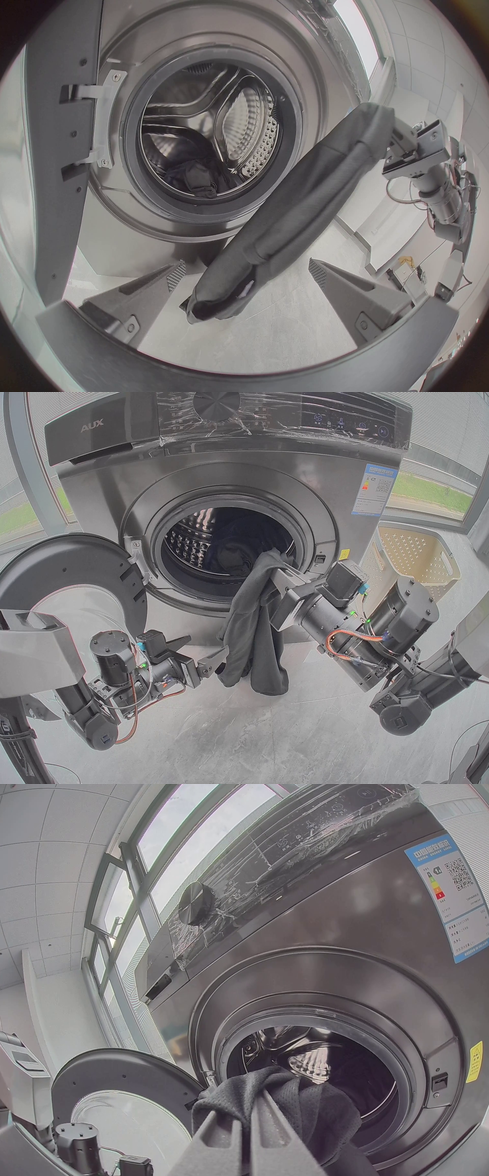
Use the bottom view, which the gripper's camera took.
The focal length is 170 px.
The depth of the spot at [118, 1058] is 10.2 in.
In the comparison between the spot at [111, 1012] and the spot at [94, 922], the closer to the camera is the spot at [94, 922].
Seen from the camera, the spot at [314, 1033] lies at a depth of 18.4 in.
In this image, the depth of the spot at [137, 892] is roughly 57.5 in.
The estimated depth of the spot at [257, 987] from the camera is 8.4 in.
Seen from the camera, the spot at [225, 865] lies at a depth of 7.5 in.
